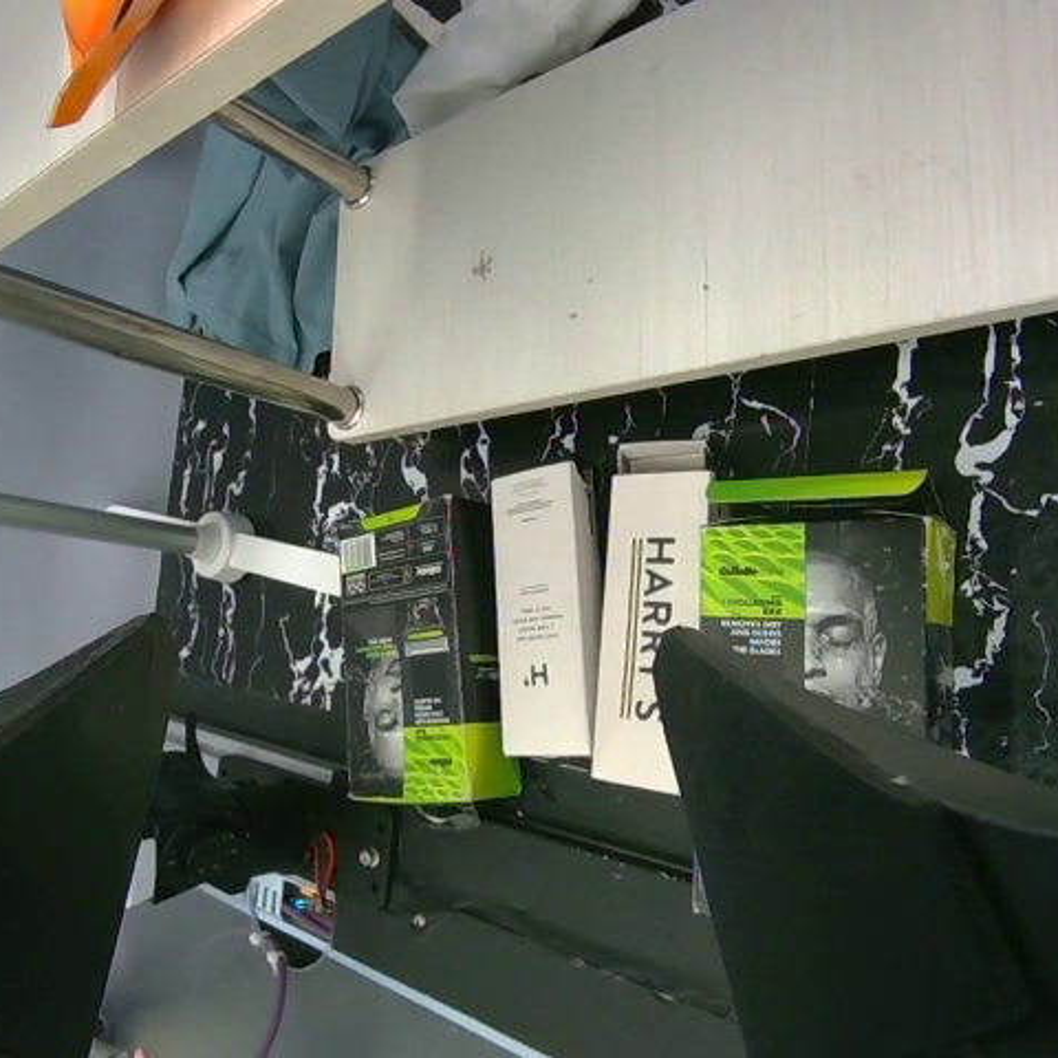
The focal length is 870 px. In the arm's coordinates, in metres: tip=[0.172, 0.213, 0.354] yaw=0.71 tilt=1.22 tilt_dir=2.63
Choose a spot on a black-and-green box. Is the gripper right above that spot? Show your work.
Black-and-green box: pixel (827, 567)
Spot straight below the gripper: (893, 689)
Error right in the picture ≈ -0.020 m
Error up in the picture ≈ 0.054 m
Picture right, in the arm's axes = (cos(yaw), sin(yaw)) = (cos(0.71), sin(0.71)) = (0.758, 0.652)
Picture up, in the arm's axes = (-sin(yaw), cos(yaw)) = (-0.652, 0.758)
Move = error right · picture right + error up · picture up = -0.020 · (0.758, 0.652) + 0.054 · (-0.652, 0.758) = (-0.050, 0.028) m
Target = tip + move = (0.172, 0.213) + (-0.050, 0.028) = (0.122, 0.241) m
Length of the move = √((-0.050)² + 0.028²) = 0.057 m
Lined up (within 0.02 m)? 0.057 ≥ 0.02, so no
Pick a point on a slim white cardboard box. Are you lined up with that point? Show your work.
Slim white cardboard box: pixel (660, 483)
Spot straight below the gripper: (893, 689)
Error right in the picture ≈ -0.104 m
Error up in the picture ≈ 0.112 m
Picture right, in the arm's axes = (cos(yaw), sin(yaw)) = (cos(0.71), sin(0.71)) = (0.758, 0.652)
Picture up, in the arm's axes = (-sin(yaw), cos(yaw)) = (-0.652, 0.758)
Move = error right · picture right + error up · picture up = -0.104 · (0.758, 0.652) + 0.112 · (-0.652, 0.758) = (-0.152, 0.017) m
Target = tip + move = (0.172, 0.213) + (-0.152, 0.017) = (0.020, 0.230) m
Length of the move = √((-0.152)² + 0.017²) = 0.153 m
Lined up (within 0.02 m)? 0.153 ≥ 0.02, so no
